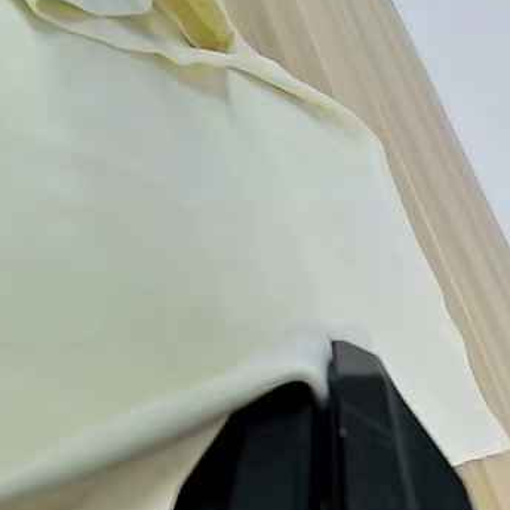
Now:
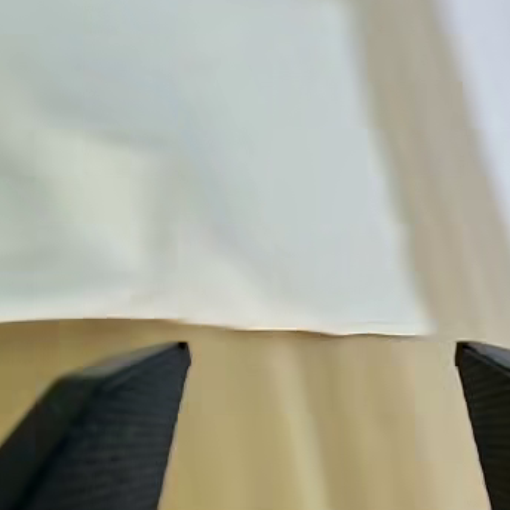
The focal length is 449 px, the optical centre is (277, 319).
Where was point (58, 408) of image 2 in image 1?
on the gripper
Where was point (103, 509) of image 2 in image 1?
on the gripper
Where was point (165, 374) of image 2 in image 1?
on the gripper
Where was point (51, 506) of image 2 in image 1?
on the gripper
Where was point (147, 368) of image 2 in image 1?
on the gripper
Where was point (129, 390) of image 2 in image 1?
on the gripper
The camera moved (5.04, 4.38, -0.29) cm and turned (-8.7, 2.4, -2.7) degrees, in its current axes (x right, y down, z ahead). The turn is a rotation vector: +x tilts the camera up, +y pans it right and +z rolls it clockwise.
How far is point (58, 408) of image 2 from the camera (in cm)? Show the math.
Match in image 1: it moves with the camera, so can't triangulate
Estimated depth ≈ 6.6 cm
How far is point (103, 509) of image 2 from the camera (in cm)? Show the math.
Match in image 1: it moves with the camera, so can't triangulate
Estimated depth ≈ 6.8 cm
